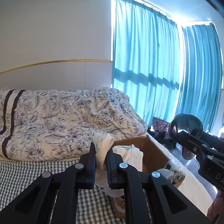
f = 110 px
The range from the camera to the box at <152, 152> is 42.7 cm.
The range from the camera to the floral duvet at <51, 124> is 60.8 cm.
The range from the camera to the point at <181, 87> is 186.9 cm.
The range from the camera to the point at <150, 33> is 132.2 cm.
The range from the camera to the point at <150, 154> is 44.2 cm.
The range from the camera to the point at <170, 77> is 172.7 cm.
